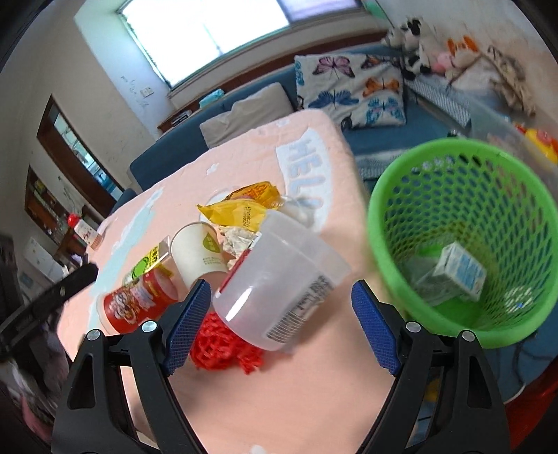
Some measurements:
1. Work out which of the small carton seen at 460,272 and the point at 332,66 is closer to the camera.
small carton seen at 460,272
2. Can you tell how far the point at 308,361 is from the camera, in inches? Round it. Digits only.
6
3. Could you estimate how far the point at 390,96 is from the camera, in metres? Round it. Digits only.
0.84
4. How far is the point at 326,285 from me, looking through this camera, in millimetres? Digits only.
153
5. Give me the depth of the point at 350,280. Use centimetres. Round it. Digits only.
19
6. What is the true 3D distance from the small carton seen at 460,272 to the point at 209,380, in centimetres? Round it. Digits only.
40
